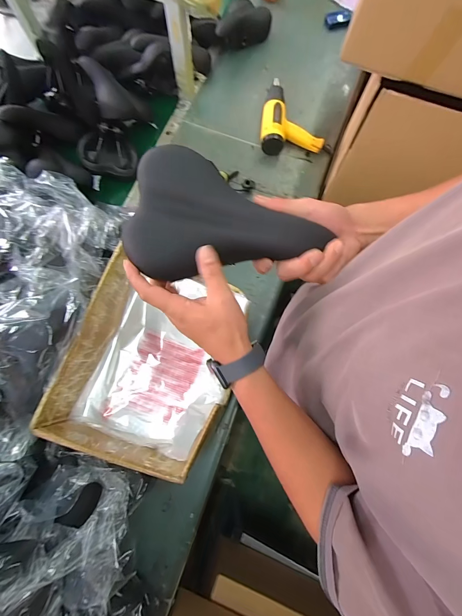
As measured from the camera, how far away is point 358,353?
261 mm

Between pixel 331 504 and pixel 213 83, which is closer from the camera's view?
pixel 331 504

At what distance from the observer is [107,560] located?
0.54 meters

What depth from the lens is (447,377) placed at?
174 millimetres

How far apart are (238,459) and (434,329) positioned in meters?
1.29

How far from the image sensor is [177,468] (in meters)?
0.51

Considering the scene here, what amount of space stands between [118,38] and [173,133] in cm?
39.1

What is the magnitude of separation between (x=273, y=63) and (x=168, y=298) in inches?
43.03

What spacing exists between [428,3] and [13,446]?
3.259 feet

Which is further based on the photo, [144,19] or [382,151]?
[144,19]

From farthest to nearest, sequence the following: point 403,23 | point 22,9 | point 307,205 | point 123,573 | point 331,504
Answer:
point 22,9
point 123,573
point 403,23
point 307,205
point 331,504

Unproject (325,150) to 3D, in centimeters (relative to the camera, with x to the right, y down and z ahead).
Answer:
(30.2, -50.0, 91.4)

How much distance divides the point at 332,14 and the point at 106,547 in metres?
1.70

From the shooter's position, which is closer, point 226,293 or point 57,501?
point 226,293

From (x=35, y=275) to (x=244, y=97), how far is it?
0.88 meters

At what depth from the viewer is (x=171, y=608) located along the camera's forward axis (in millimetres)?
627

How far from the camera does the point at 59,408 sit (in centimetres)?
57.6

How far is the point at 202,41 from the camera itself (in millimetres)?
960

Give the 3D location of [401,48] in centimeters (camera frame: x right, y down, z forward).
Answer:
(30.3, -46.0, 51.0)

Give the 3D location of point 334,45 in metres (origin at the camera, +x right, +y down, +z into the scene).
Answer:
(0.369, -0.935, 1.026)

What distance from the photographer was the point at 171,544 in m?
0.64

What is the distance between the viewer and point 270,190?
34.81 inches

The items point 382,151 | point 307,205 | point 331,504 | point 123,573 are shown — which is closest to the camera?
point 331,504
